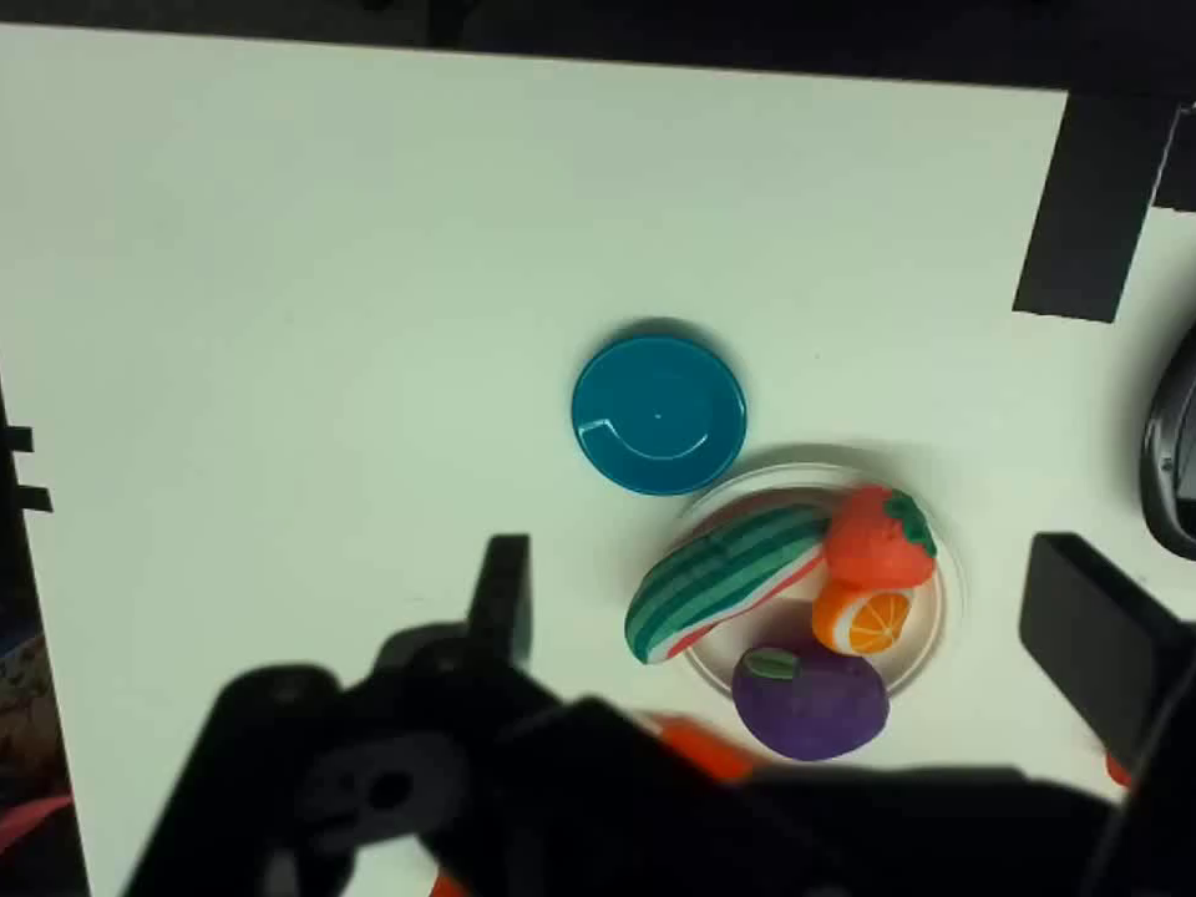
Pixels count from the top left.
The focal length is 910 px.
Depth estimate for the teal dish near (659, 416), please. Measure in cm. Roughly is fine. 53 centimeters
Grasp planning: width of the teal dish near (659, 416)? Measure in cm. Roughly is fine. 10 centimeters
